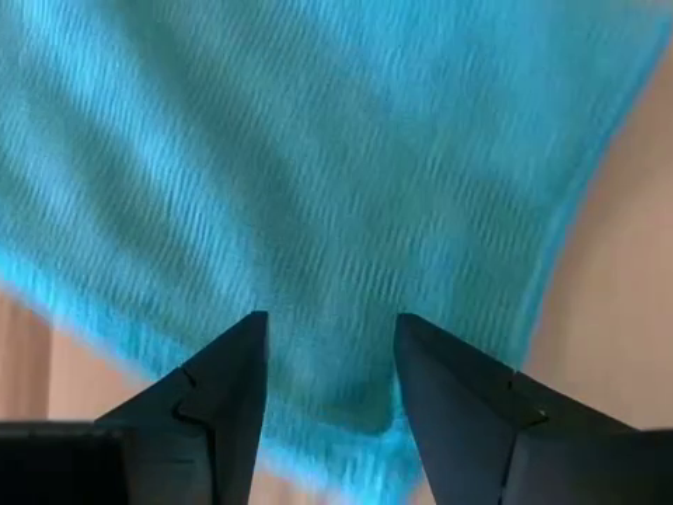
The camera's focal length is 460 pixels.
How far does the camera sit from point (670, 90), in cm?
13.0cm
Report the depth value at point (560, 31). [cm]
12.7cm
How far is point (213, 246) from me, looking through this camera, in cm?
11.9cm
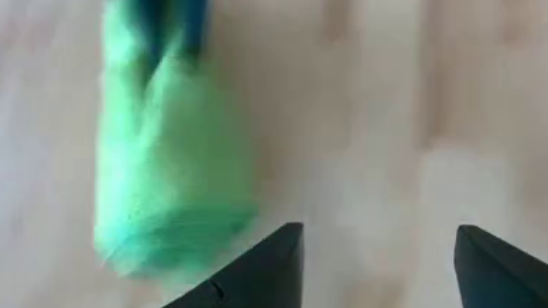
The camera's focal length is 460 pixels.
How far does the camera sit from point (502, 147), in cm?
22.7cm
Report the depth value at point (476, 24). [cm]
25.6cm
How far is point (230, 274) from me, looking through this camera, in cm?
7.8cm
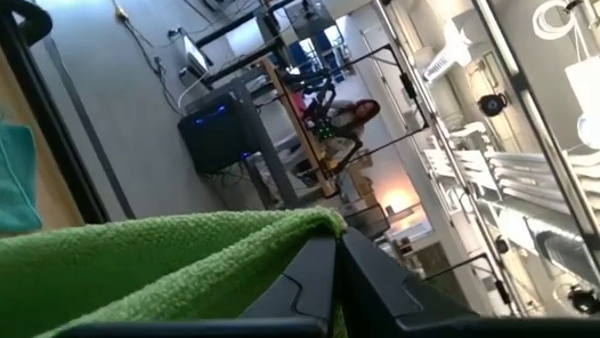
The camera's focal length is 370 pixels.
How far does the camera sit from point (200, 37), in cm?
425.2cm
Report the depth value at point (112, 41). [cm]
271.7cm
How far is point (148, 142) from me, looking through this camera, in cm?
257.6cm
